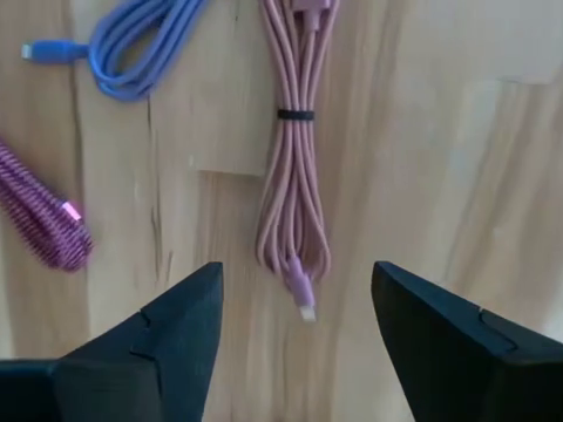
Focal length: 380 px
Q: Hey, which is nearer the camera, point <350, 250> or point <164, 25>?
A: point <164, 25>
Q: Let me know whether point <381, 120> is farther from the camera than 40 cm.
A: no
Q: How far is point <271, 358> from me, looking through this camera?
A: roughly 21.4 cm
Q: How far is point <442, 400> away from point <381, 120>?
A: roughly 13.3 cm
